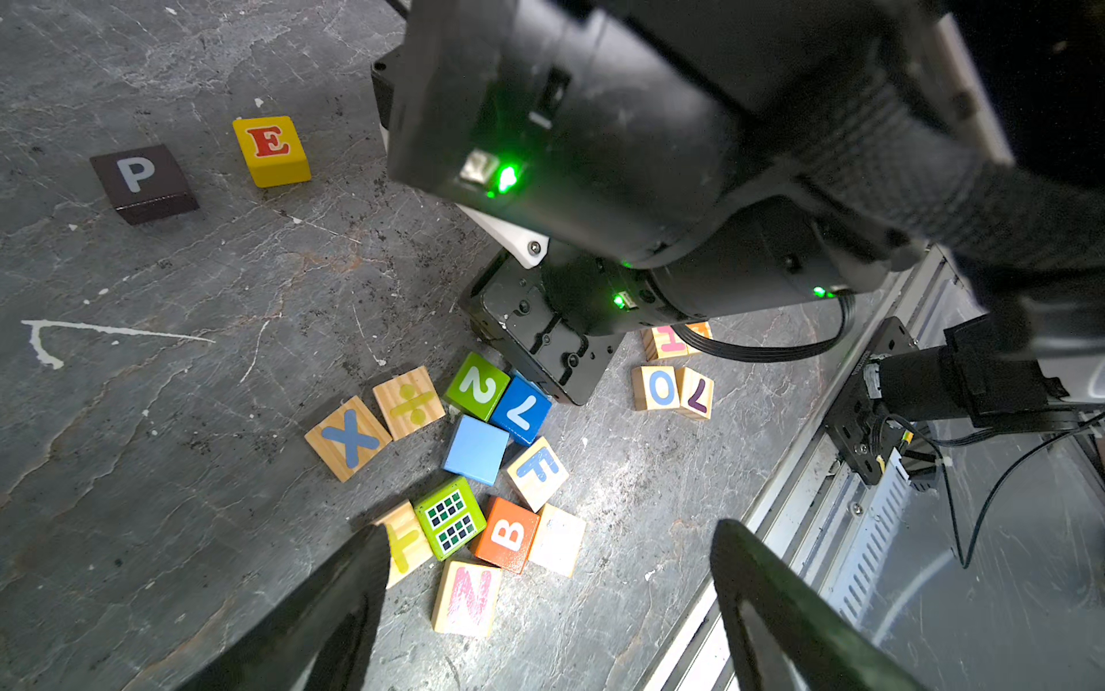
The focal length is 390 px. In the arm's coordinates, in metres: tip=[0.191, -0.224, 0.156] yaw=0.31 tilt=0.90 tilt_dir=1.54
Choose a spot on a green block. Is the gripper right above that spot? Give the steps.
Green block: at (450, 516)
Going straight down, the gripper lands at: (461, 514)
Offset right in the image ≈ -0.004 m
Offset up in the image ≈ -0.001 m
Image right, in the arm's axes = (cos(yaw), sin(yaw)) = (cos(0.31), sin(0.31)) = (0.952, 0.305)
Image up, in the arm's axes = (-sin(yaw), cos(yaw)) = (-0.305, 0.952)
Move = offset right * image right + offset up * image up = -0.004 * (0.952, 0.305) + (-0.001) * (-0.305, 0.952) = (-0.004, -0.002) m
Target = tip + move = (0.191, -0.224) + (-0.004, -0.002) = (0.187, -0.226) m
Distance to move = sqrt((-0.004)^2 + (-0.002)^2) = 0.004 m
Lined up (within 0.02 m)? 0.004 < 0.02, so yes
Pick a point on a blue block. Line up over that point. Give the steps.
Blue block: at (477, 447)
Going straight down, the gripper lands at: (461, 514)
Offset right in the image ≈ 0.008 m
Offset up in the image ≈ 0.033 m
Image right, in the arm's axes = (cos(yaw), sin(yaw)) = (cos(0.31), sin(0.31)) = (0.952, 0.305)
Image up, in the arm's axes = (-sin(yaw), cos(yaw)) = (-0.305, 0.952)
Move = offset right * image right + offset up * image up = 0.008 * (0.952, 0.305) + 0.033 * (-0.305, 0.952) = (-0.002, 0.034) m
Target = tip + move = (0.191, -0.224) + (-0.002, 0.034) = (0.189, -0.190) m
Distance to move = sqrt((-0.002)^2 + 0.034^2) = 0.034 m
Lined up before the move (within 0.02 m)? 0.034 >= 0.02, so no
